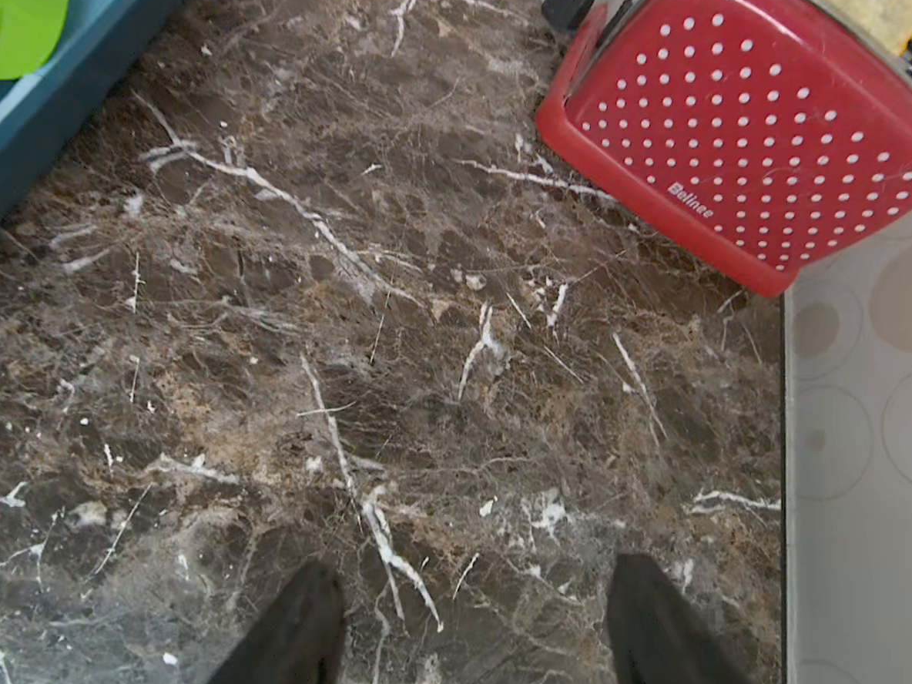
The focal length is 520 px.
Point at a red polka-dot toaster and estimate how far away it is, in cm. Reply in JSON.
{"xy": [739, 119], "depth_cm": 36.2}
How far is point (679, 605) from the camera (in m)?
0.079
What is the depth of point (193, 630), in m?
0.261
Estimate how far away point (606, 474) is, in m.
0.377
